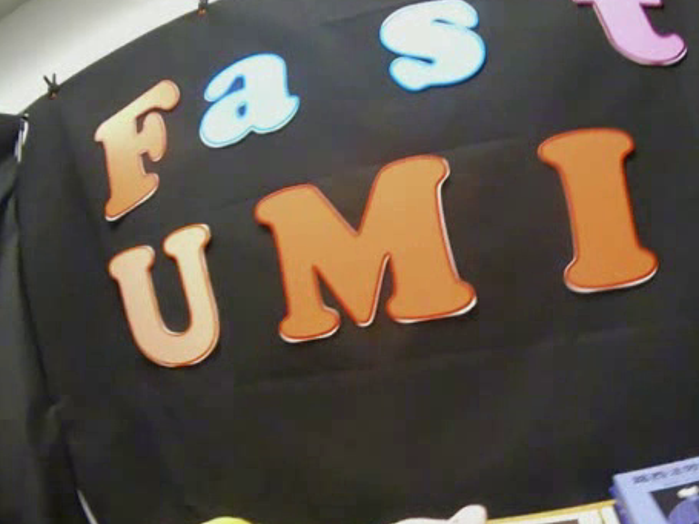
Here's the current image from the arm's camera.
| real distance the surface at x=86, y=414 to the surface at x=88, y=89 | 97.6 centimetres |
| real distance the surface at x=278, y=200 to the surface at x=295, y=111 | 20.7 centimetres |
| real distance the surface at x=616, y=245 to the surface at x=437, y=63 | 48.9 centimetres |
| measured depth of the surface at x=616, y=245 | 74.3 centimetres |
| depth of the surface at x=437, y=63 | 85.8 centimetres |
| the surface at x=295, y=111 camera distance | 94.3 centimetres |
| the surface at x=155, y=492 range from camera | 99.1 centimetres |
